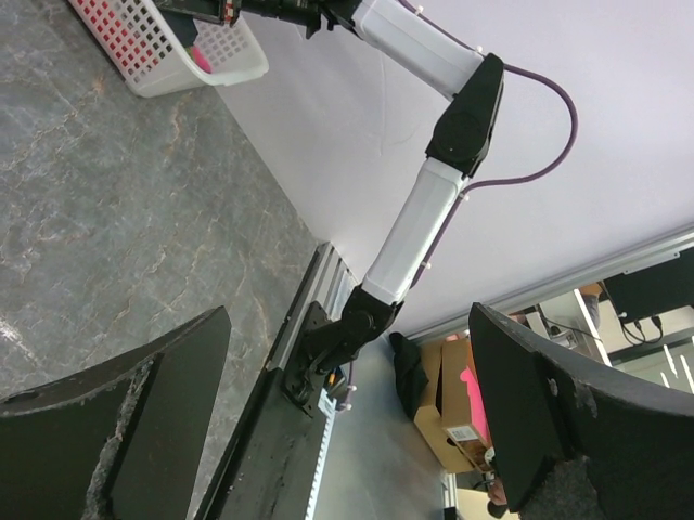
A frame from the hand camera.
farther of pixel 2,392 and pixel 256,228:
pixel 256,228
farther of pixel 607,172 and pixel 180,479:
pixel 607,172
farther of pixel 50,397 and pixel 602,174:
pixel 602,174
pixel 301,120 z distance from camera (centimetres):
76.6
